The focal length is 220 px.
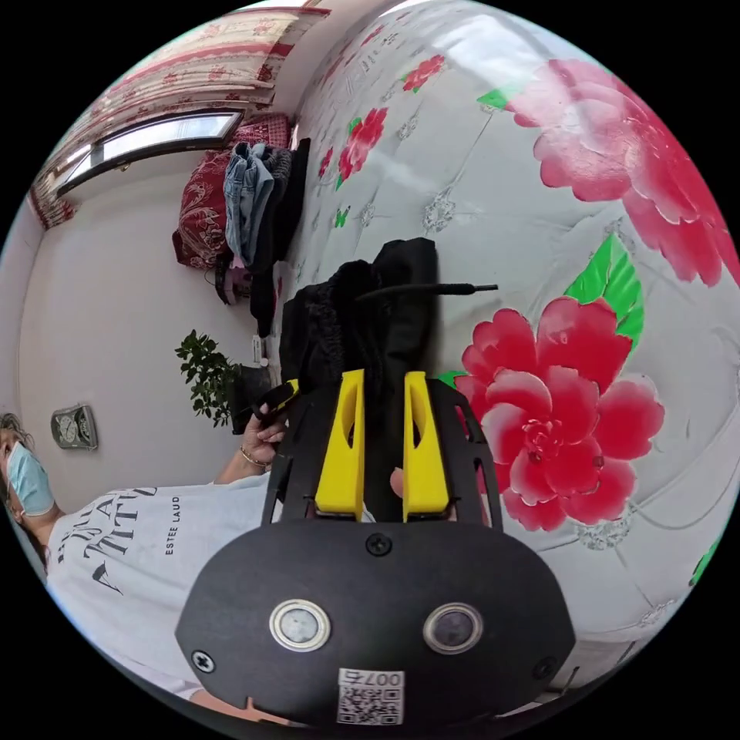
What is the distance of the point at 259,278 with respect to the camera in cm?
86.9

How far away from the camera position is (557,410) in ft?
0.28

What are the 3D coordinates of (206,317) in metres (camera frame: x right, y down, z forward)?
(-1.028, -0.381, 1.094)

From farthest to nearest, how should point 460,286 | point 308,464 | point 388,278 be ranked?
1. point 388,278
2. point 460,286
3. point 308,464

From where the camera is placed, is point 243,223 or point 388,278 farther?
point 243,223

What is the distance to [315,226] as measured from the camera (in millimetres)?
375

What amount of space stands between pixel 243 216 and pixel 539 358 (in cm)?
64.8

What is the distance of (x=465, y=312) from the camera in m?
0.13

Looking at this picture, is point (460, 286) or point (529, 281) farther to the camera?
point (460, 286)

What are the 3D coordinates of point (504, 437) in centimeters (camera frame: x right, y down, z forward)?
(8.0, 3.5, 11.3)

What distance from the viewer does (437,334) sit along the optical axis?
15.2cm

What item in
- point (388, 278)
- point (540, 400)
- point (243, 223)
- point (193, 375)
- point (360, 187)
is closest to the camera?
point (540, 400)

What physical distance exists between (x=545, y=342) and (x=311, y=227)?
0.50 metres

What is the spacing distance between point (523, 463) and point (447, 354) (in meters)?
0.09

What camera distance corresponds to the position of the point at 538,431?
9.4 centimetres

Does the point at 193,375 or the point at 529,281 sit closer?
the point at 529,281

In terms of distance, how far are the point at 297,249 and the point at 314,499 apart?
0.60 metres

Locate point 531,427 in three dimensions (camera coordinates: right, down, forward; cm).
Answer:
(8.8, 2.7, 9.8)

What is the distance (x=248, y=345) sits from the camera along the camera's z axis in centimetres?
124.1

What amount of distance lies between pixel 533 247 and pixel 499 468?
12.9cm

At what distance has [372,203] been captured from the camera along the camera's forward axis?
0.20 metres

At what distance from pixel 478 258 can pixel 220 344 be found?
147.4cm

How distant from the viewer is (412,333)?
0.14 m
